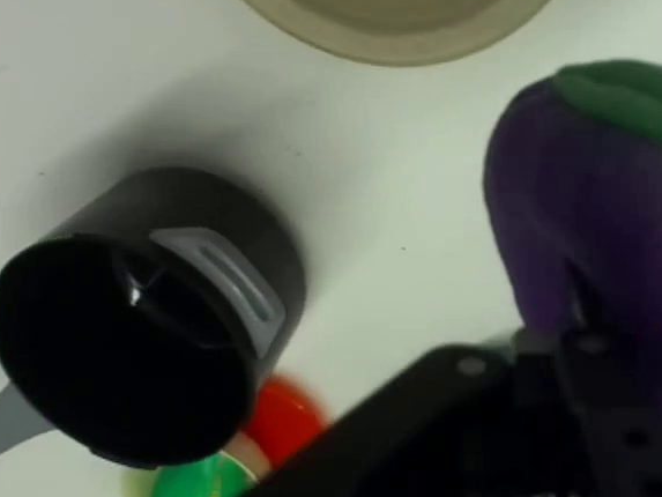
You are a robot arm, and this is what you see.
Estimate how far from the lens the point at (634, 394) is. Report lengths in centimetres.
approx. 10.4 centimetres
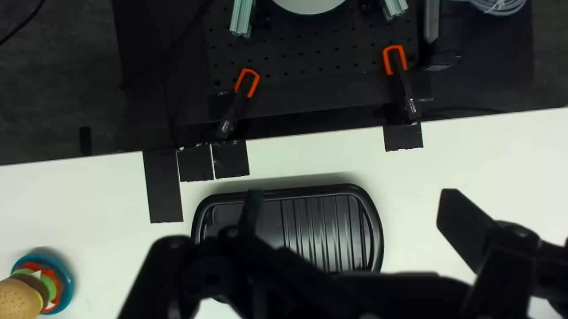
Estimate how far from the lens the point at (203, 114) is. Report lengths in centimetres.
approx. 46.8 centimetres
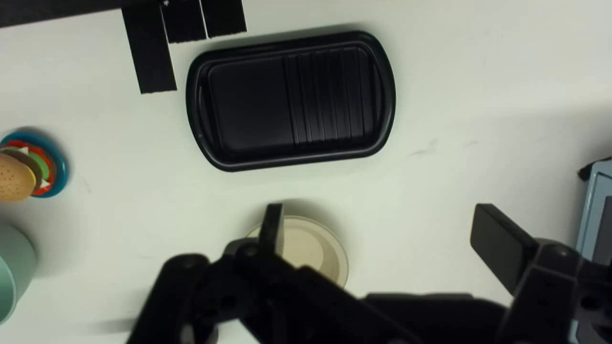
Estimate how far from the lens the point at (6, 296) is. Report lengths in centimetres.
approx. 50.3 centimetres
